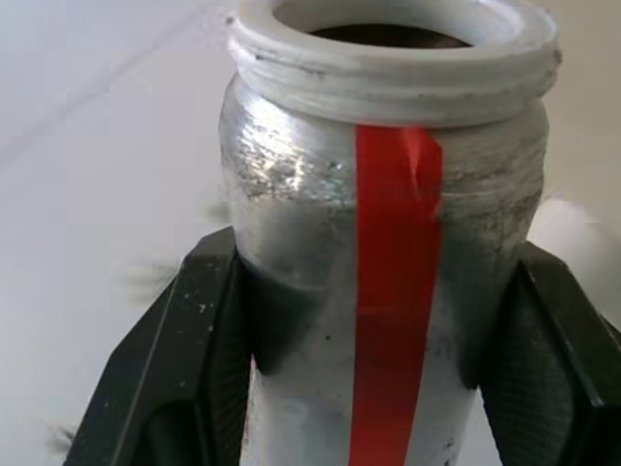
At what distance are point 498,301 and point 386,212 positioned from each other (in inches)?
1.02

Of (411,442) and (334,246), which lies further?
(411,442)

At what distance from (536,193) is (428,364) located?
0.027m

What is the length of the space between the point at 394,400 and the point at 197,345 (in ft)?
0.101

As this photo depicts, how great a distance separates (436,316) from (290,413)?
3.2 cm

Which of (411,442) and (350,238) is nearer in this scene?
(350,238)

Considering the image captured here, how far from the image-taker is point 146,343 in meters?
0.066

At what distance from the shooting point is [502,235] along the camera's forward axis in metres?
0.065

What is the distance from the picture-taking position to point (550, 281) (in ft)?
0.237

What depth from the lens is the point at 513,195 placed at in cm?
6.3

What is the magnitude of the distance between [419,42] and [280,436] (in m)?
0.068

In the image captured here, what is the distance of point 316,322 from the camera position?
0.070m

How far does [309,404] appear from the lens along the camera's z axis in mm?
82

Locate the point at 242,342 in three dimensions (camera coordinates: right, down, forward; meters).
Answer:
(-0.010, 0.016, 0.079)

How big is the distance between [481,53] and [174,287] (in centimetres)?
4.9

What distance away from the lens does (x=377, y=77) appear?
0.056 m

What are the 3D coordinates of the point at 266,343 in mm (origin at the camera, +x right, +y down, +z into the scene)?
(-6, 16, 80)

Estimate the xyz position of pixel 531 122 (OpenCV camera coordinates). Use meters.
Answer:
(0.032, -0.016, 0.075)

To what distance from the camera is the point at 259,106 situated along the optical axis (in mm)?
63

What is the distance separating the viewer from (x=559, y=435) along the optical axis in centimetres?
6.3

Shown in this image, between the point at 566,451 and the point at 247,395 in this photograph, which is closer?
the point at 566,451
